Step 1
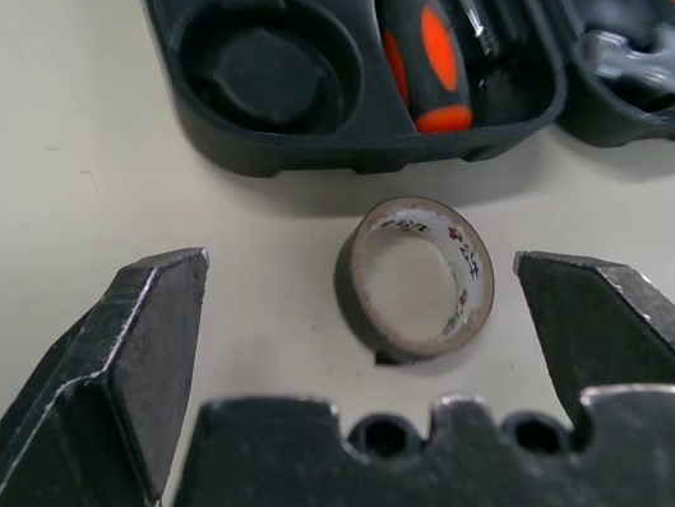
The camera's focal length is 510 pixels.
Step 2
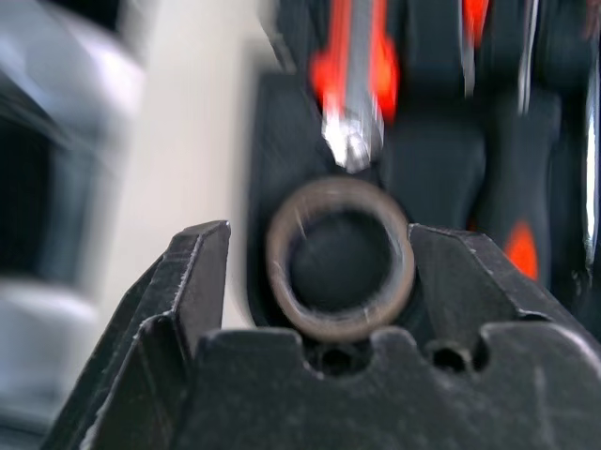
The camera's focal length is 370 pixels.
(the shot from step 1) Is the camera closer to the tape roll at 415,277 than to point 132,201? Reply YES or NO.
NO.
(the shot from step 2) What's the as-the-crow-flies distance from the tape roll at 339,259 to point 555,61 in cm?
9.9 cm.
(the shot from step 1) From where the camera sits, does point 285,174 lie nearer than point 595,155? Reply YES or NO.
YES.
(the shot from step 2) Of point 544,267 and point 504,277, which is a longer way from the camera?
Point 544,267.
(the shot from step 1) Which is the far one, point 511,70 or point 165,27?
Point 511,70.
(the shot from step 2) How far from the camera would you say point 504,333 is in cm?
5.4 cm.
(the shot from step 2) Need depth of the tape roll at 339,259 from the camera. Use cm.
12.9 cm.
